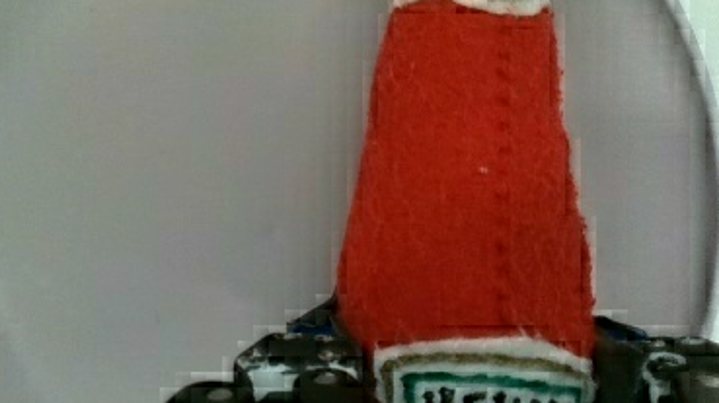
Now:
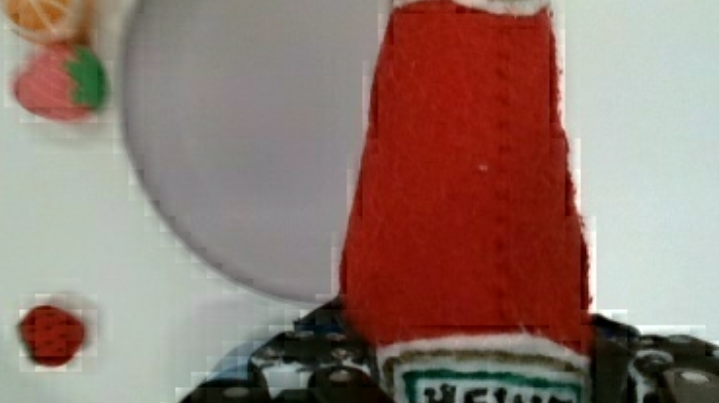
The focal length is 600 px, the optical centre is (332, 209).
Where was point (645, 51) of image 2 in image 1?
out of view
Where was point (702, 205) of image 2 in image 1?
out of view
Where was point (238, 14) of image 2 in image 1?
out of view
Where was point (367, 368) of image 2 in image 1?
on the gripper
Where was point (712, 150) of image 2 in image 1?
out of view
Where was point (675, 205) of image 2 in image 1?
out of view
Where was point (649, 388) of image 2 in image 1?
on the gripper
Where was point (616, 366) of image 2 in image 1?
on the gripper
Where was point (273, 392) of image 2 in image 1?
on the gripper
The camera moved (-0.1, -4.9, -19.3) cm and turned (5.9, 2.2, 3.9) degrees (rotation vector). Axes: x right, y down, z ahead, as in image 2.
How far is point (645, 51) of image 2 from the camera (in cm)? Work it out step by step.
In image 1: out of view, so can't triangulate
Depth ≈ 36.1 cm
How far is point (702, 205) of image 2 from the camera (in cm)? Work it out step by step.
In image 1: out of view, so can't triangulate
Depth ≈ 36.4 cm
